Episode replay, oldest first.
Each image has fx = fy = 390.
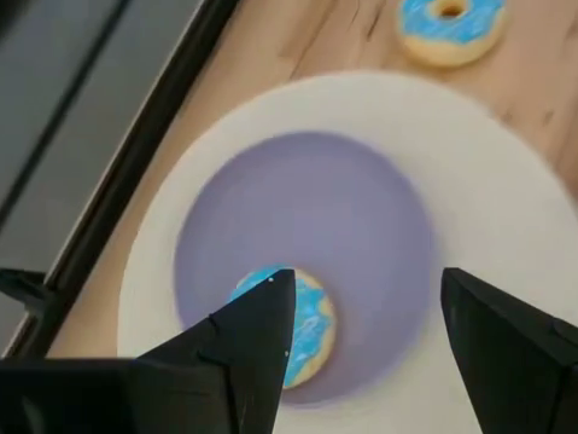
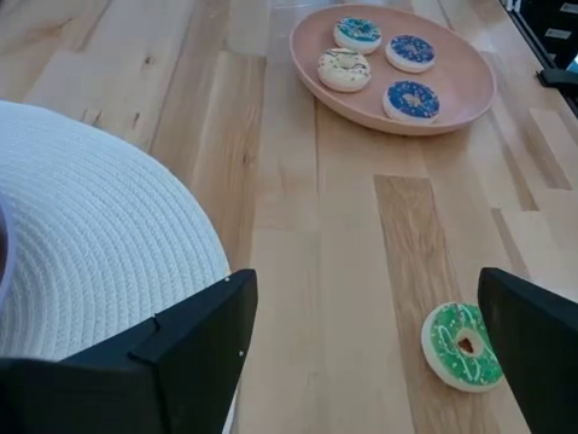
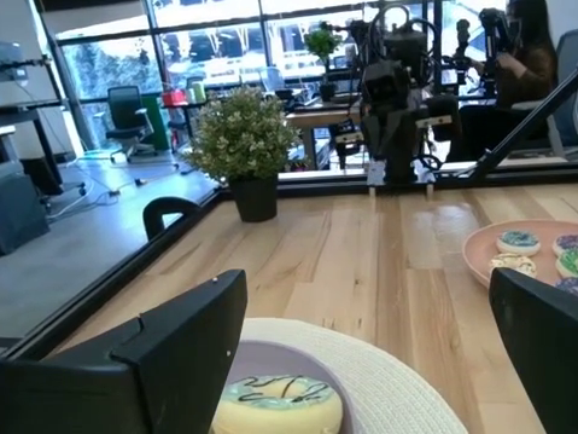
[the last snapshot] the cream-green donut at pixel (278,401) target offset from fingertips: Left 4.5 centimeters, then down 12.5 centimeters, then forward 8.5 centimeters
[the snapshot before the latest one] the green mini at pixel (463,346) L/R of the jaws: Right
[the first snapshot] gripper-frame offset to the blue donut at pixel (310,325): Left 2.7 centimeters, then down 9.4 centimeters, then forward 11.7 centimeters
